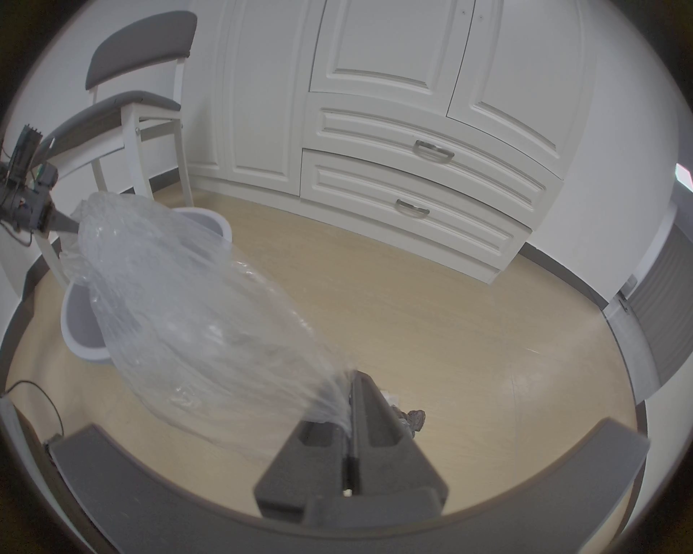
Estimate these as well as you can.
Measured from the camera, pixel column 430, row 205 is 52.0 centimeters away.
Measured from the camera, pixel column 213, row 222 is 19.8 centimeters away.
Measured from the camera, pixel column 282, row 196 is 69.1 centimeters away.
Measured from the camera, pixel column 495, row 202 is 42.9 centimeters away.
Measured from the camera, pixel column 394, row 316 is 44.1 centimeters away.
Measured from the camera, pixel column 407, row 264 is 61.0 centimeters away.
